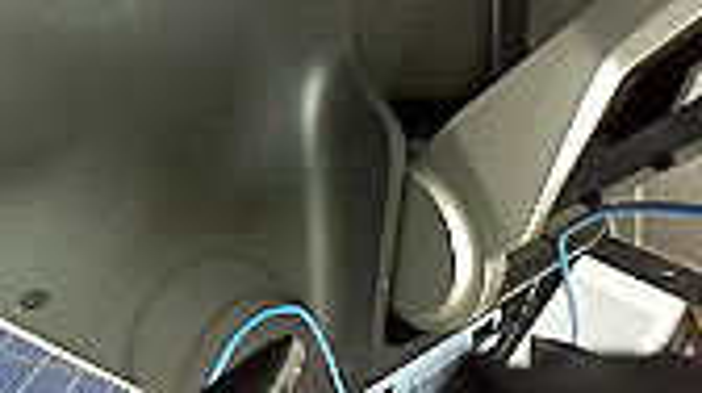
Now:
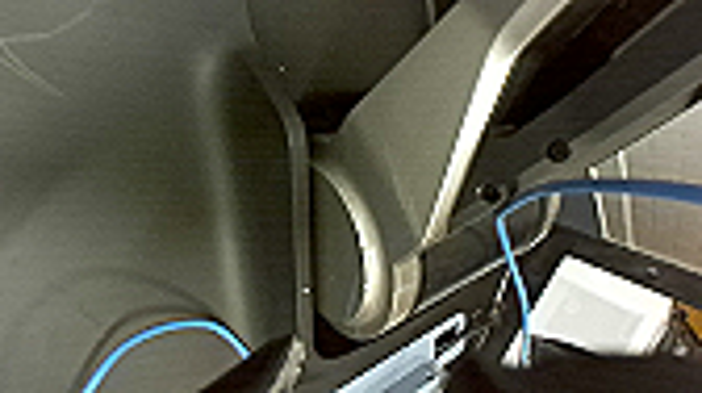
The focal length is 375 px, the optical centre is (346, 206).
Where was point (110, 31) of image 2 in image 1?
[238, 39]
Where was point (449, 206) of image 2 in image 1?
[547, 210]
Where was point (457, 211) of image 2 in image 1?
[553, 214]
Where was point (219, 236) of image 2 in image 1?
[309, 230]
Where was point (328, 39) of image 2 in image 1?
[402, 45]
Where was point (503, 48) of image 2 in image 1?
[612, 68]
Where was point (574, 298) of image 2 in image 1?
[588, 297]
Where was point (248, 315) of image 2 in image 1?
[328, 305]
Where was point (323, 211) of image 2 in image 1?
[411, 209]
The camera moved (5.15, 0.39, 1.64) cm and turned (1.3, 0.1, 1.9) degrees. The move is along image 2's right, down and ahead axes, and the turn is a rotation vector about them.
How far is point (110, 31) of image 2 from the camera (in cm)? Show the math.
In image 1: (238, 39)
Lens distortion: small
Without the rotation = (238, 39) rotated by (-1.3, -0.1, -1.9) degrees = (233, 53)
Parallax in x = 233 − 110 = 123 px
Pixels from centre = 233 − 346 = -113 px
Depth = (focal length × move right − pixels from centre × move ahead) ÷ parallax = (375 × 5.15 − (-113) × 1.64) ÷ 123 = (1931.25 − (-185.32)) ÷ 123 = 2116.57 ÷ 123 = 17.2 cm
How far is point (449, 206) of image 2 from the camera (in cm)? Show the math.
In image 1: (547, 210)
Lens distortion: small
Without the rotation = (547, 210) rotated by (-1.3, -0.1, -1.9) degrees = (546, 212)
Parallax in x = 546 − 449 = 97 px
Pixels from centre = 546 − 346 = 200 px
Depth = (focal length × move right − pixels from centre × move ahead) ÷ parallax = (375 × 5.15 − 200 × 1.64) ÷ 97 = (1931.25 − 328) ÷ 97 = 1603.25 ÷ 97 = 16.5 cm
